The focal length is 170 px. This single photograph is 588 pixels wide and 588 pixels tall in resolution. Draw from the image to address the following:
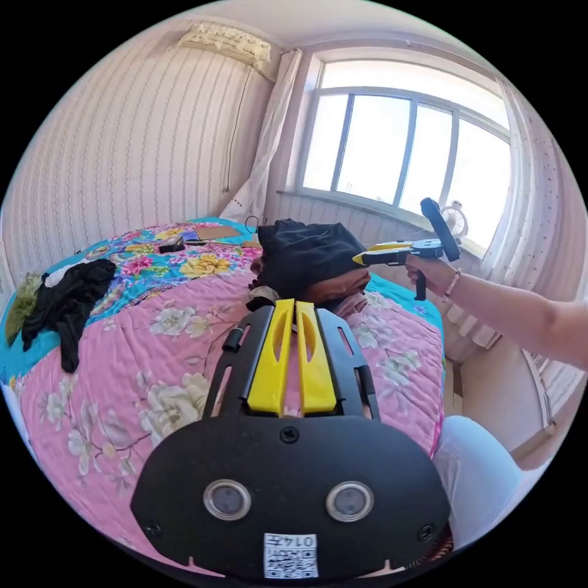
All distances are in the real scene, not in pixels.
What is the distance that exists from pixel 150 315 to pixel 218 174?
1.658 metres

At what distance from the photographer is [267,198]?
5.727ft

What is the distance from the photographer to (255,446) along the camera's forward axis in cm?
4.2

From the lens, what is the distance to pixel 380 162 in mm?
1160

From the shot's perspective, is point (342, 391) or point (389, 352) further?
point (389, 352)

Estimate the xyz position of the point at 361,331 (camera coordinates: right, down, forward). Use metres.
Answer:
(0.200, 0.099, 0.502)

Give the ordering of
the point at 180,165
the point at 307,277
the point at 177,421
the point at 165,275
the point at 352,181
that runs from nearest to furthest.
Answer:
1. the point at 177,421
2. the point at 307,277
3. the point at 165,275
4. the point at 180,165
5. the point at 352,181

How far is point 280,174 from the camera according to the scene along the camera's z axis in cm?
155.5

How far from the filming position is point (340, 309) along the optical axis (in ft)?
1.529

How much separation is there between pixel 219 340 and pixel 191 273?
1.280 ft

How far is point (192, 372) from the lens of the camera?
0.305 meters

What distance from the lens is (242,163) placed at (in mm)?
1473

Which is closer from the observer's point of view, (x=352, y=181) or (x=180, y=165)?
(x=180, y=165)

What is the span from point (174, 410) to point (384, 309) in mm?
735

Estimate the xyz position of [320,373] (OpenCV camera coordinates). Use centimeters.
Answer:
(1.1, 3.3, 7.3)

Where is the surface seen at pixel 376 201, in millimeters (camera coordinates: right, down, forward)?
(731, -875, 1309)

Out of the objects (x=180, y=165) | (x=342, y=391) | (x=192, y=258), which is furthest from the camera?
(x=180, y=165)

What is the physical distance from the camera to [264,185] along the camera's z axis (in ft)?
5.230

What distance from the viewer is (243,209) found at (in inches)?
62.51

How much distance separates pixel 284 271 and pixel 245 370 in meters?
0.367

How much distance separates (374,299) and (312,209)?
4.019 feet

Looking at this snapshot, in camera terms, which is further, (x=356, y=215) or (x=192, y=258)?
(x=356, y=215)

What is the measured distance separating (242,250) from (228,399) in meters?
0.953
